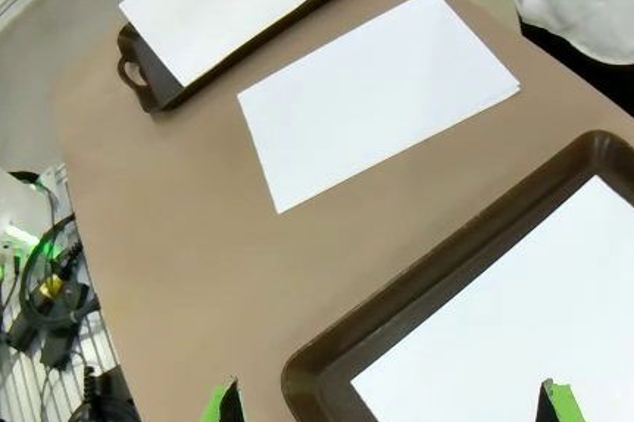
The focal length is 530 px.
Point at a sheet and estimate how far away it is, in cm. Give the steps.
Pixel: (409, 74)
Opposite edges: (257, 151), (479, 38)
Span in pixels = √((479 − 257)² + (151 − 38)²) = 249 px
True span ≈ 29.9 cm
Depth = focal length × true span ÷ span in pixels = 530 × 29.9 ÷ 249 = 63.6 cm
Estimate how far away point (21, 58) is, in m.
2.88
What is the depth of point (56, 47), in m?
2.73
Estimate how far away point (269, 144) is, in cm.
61.6
